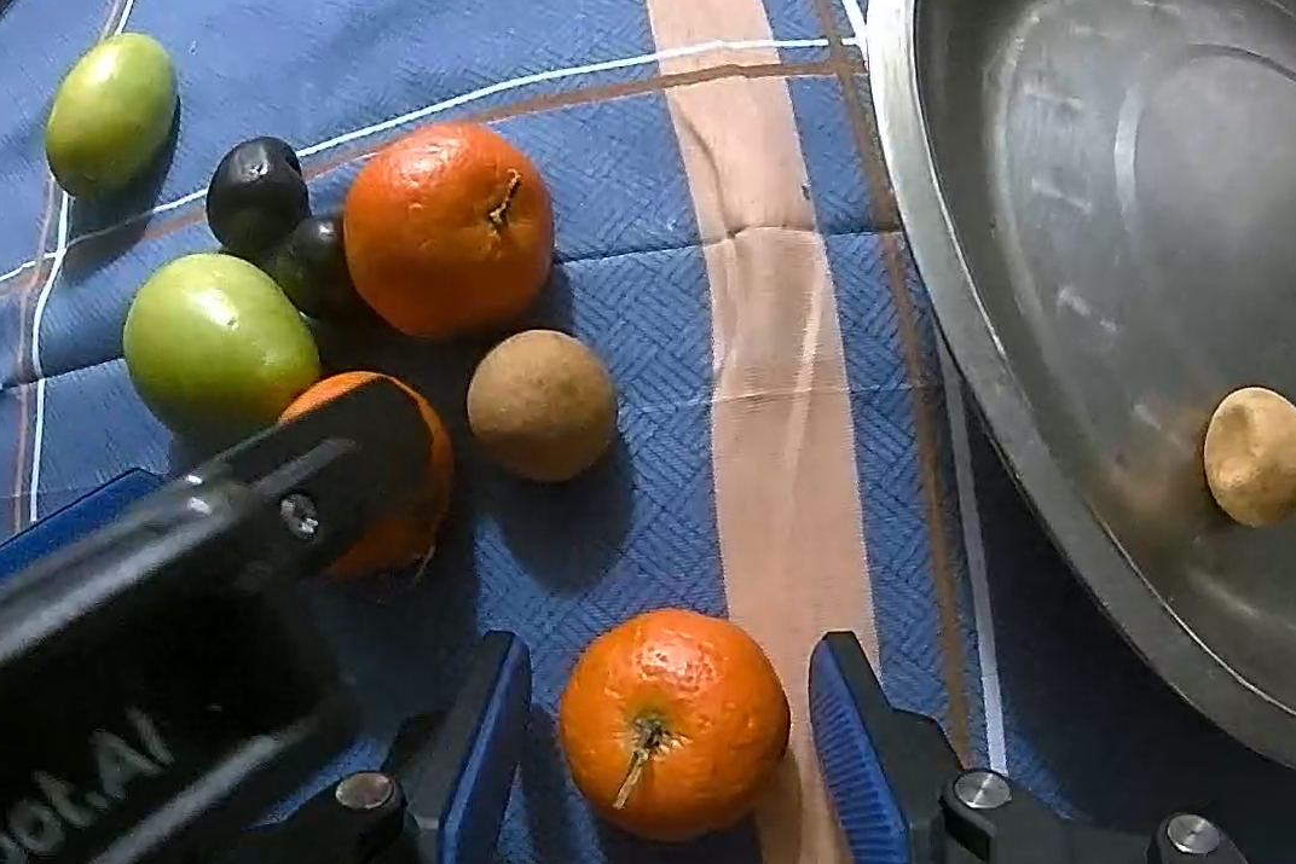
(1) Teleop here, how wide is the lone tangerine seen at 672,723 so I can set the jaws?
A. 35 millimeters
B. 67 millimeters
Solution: A
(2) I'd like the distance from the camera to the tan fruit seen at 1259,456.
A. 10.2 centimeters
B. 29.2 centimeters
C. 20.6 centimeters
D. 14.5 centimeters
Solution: A
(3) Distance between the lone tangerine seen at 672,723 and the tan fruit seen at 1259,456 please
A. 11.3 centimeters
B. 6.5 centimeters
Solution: A
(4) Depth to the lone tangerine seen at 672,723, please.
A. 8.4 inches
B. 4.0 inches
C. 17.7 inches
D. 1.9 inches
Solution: B
